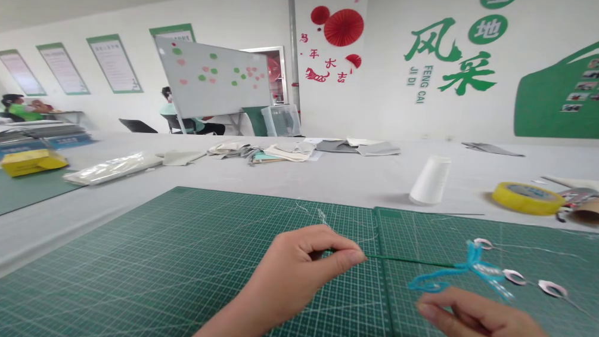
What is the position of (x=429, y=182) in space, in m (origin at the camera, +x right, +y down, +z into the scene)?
(0.321, 0.044, 0.449)

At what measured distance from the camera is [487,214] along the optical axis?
443mm

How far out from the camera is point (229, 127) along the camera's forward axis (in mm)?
4336

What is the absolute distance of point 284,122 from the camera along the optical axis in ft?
8.79

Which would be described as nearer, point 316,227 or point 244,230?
point 316,227

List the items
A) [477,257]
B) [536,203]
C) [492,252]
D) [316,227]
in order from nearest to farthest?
[477,257] → [316,227] → [492,252] → [536,203]

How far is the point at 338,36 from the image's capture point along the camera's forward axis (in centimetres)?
198.1

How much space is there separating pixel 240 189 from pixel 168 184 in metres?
0.30

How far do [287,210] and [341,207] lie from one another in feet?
0.45

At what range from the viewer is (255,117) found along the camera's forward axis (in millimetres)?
2583

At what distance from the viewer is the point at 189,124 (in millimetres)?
3287

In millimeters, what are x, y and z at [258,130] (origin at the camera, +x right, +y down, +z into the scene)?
(-604, -750, 2667)

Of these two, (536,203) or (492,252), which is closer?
(492,252)

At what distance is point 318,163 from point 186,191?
490 millimetres

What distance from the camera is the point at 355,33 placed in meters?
1.93

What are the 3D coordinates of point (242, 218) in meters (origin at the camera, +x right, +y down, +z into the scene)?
(-0.136, 0.155, 0.474)

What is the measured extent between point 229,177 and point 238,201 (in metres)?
0.20

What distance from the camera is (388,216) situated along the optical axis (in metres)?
0.45

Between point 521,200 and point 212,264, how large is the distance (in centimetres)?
72.2

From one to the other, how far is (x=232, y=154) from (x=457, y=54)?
322.8 cm

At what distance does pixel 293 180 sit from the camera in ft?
2.11

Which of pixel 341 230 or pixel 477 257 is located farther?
pixel 341 230

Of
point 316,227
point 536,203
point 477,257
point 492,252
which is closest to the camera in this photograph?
point 477,257
